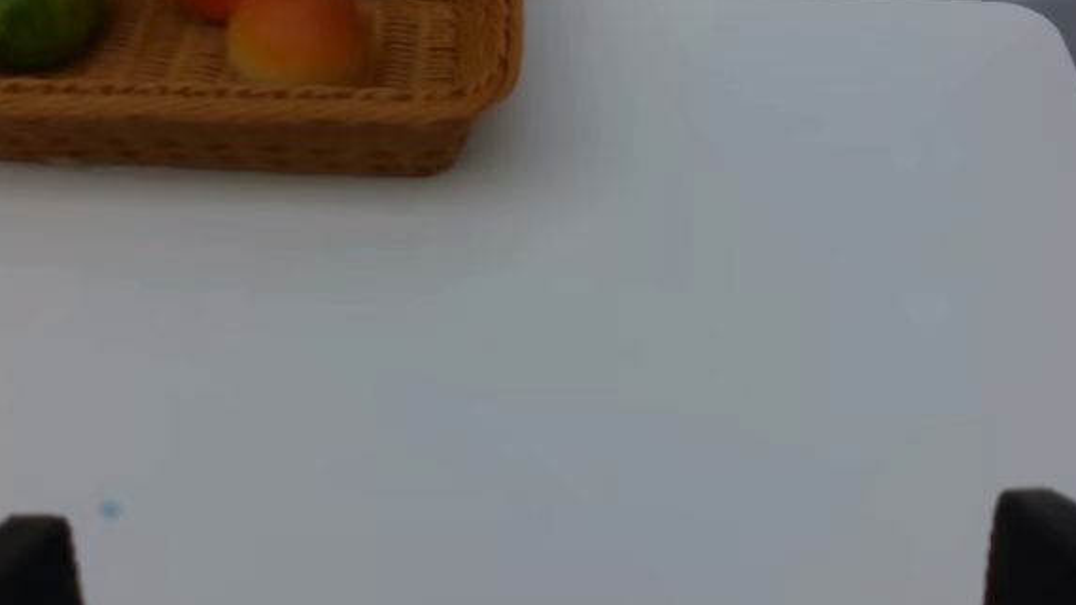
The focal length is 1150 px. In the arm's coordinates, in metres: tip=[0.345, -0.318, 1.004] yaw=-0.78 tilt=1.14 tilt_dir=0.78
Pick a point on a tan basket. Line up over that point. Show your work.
Tan basket: pixel (216, 131)
Going straight down, the gripper lands: below the picture
Error right in the picture: about -0.108 m
Error up in the picture: about 0.329 m
Picture right, in the arm's axes = (cos(yaw), sin(yaw)) = (cos(-0.78), sin(-0.78)) = (0.711, -0.703)
Picture up, in the arm's axes = (-sin(yaw), cos(yaw)) = (0.703, 0.711)
Move = error right * picture right + error up * picture up = -0.108 * (0.711, -0.703) + 0.329 * (0.703, 0.711) = (0.154, 0.310) m
Target = tip + move = (0.345, -0.318) + (0.154, 0.310) = (0.499, -0.008) m
Length of the move = sqrt(0.154^2 + 0.310^2) = 0.346 m
Lined up before the move (within 0.02 m)? 0.346 >= 0.02, so no
